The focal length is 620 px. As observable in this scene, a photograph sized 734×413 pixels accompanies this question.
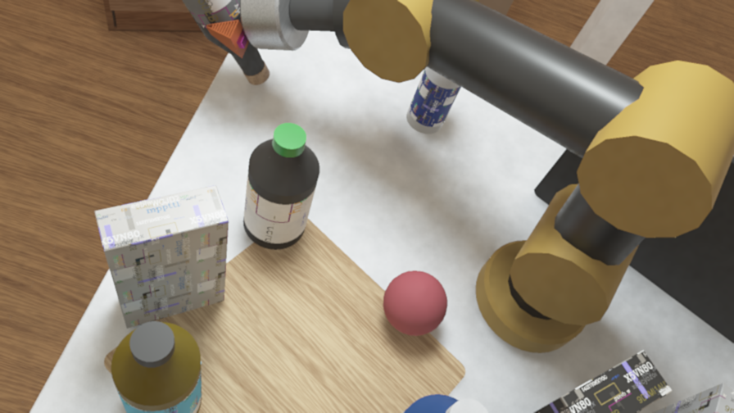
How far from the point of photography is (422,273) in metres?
0.634

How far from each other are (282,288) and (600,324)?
0.368 m

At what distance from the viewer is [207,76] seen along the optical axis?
184.9 centimetres

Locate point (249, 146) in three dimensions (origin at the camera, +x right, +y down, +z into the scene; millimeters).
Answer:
(-141, -72, 746)

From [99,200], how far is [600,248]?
4.416 ft

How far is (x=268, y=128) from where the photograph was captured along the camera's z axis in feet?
2.513

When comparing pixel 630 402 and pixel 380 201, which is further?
pixel 380 201

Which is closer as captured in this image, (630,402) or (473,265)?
(630,402)

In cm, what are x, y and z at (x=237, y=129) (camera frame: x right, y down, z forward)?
(-15.8, -9.3, 75.5)

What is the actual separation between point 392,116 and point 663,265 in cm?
37.7

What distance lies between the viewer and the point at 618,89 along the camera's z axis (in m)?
0.478

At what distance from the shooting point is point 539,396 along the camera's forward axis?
2.154 feet

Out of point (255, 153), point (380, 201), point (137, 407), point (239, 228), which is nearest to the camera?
point (137, 407)

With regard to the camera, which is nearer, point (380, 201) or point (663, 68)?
point (663, 68)

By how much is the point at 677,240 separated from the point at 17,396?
127.8 centimetres

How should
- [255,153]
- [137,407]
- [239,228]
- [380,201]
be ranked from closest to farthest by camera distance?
[137,407], [255,153], [239,228], [380,201]

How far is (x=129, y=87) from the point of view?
176.7 cm

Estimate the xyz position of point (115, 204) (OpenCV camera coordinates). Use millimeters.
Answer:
(-634, -5, 1566)

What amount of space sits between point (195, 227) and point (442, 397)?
0.234 m

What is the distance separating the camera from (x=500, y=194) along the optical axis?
2.590 feet

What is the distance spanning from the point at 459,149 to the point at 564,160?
14.4 cm

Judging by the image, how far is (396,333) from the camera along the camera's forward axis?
2.154 feet

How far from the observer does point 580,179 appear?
19.09 inches
